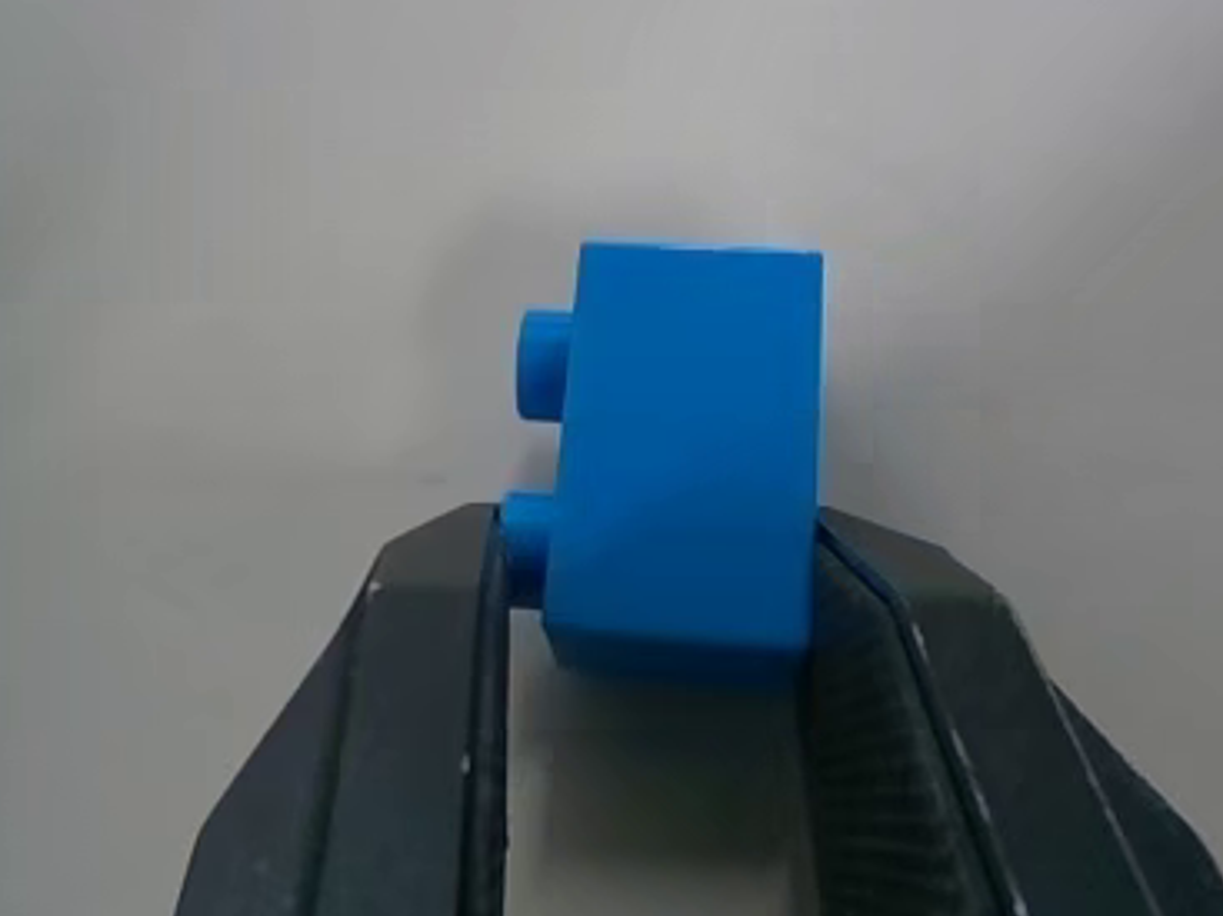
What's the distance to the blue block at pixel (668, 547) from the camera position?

0.085 m.

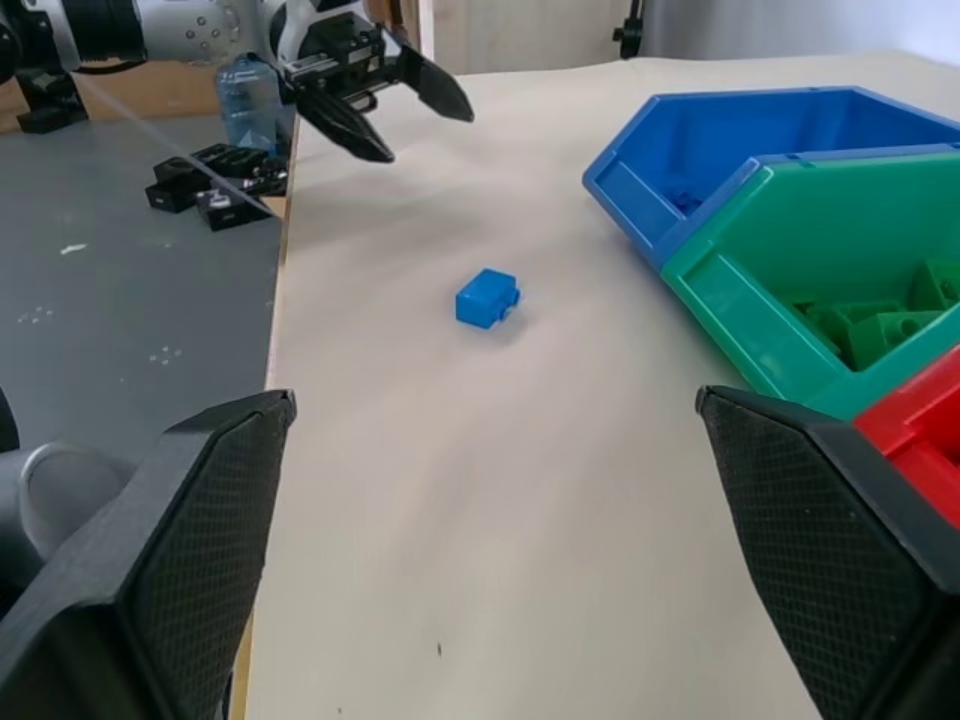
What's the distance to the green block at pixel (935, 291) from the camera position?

0.274 m.

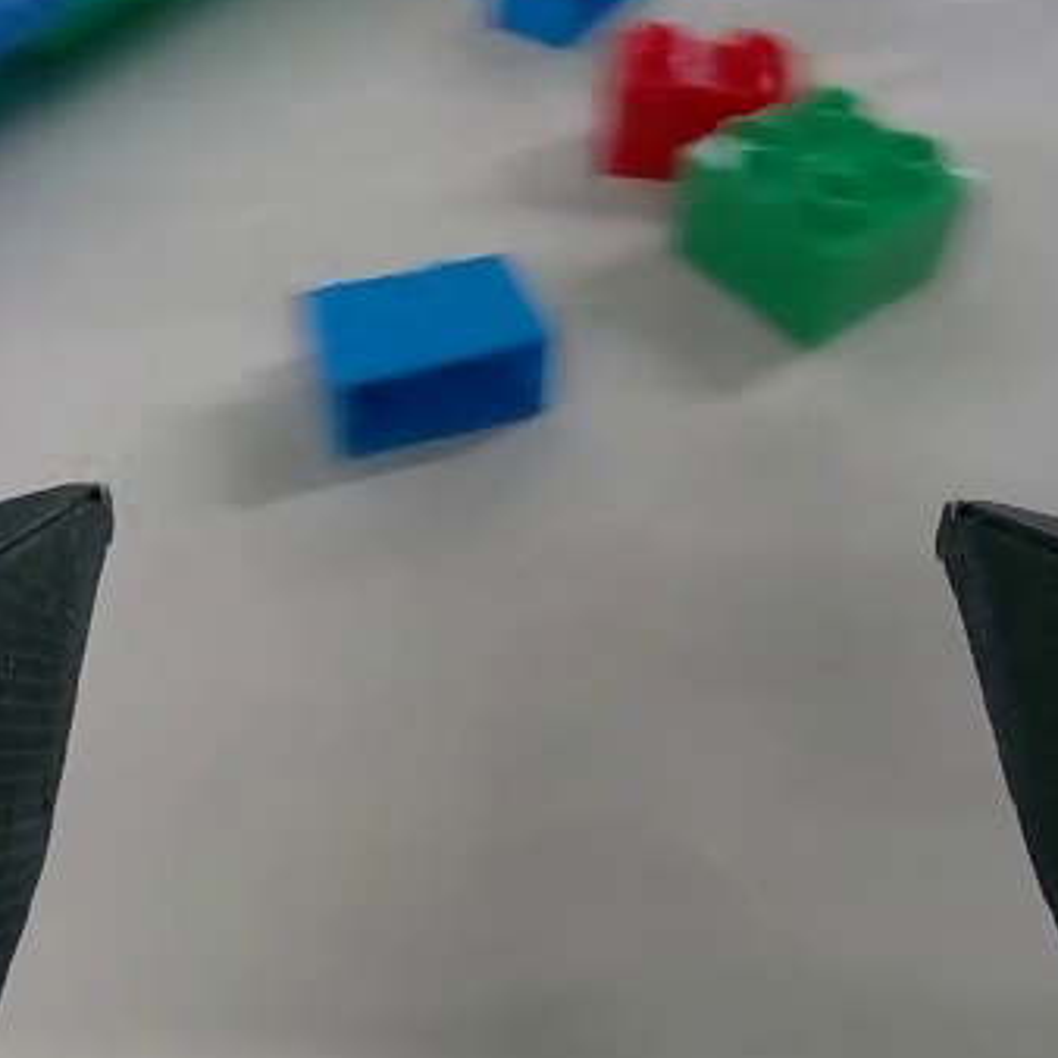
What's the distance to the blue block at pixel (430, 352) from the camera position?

0.175 m.

